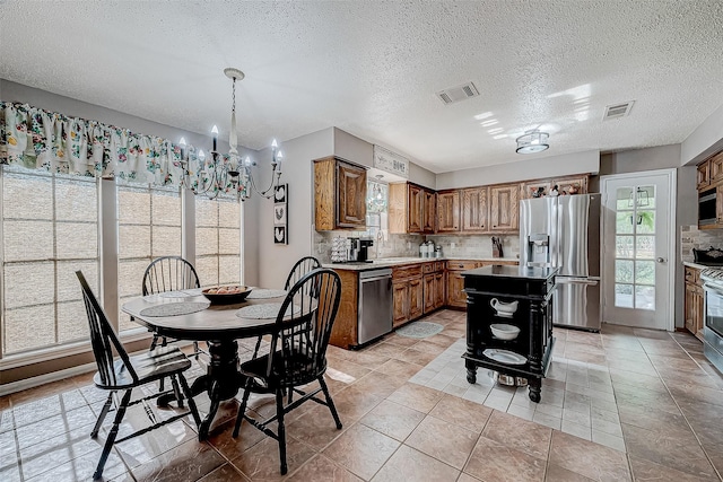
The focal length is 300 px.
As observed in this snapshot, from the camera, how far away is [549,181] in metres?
4.66

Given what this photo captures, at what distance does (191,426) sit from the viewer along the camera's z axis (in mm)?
1989

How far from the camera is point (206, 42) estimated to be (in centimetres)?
200

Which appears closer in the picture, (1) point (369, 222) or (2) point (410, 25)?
(2) point (410, 25)

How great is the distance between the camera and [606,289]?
4.47 metres

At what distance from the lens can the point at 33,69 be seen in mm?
2324

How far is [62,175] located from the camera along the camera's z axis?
110 inches

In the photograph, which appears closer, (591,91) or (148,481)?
(148,481)

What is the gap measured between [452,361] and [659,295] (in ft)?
11.2

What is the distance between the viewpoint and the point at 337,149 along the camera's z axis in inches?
138

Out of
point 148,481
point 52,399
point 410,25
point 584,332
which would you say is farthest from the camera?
point 584,332

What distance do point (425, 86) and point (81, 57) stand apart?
8.56ft

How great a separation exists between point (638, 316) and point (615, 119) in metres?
2.88

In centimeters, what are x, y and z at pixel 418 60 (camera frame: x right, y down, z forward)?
(42, -132, 219)

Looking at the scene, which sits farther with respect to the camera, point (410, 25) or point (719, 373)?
point (719, 373)

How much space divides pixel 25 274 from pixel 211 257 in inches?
63.9

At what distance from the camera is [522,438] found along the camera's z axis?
1.85 meters

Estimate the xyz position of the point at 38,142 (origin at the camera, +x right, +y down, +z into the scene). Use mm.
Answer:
(-2735, -834, 2541)

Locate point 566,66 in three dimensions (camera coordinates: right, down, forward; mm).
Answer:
(1532, -1308, 2238)

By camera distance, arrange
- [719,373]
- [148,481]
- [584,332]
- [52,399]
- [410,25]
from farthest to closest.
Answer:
1. [584,332]
2. [719,373]
3. [52,399]
4. [410,25]
5. [148,481]

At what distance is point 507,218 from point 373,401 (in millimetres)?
3938

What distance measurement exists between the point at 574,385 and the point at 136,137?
188 inches

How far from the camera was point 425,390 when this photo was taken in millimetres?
2471
